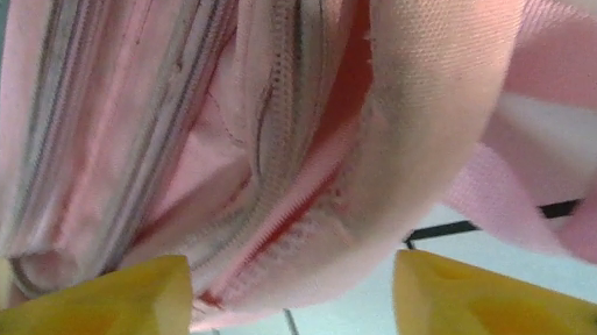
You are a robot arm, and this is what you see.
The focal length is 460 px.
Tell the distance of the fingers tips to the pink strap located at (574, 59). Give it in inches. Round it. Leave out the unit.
4
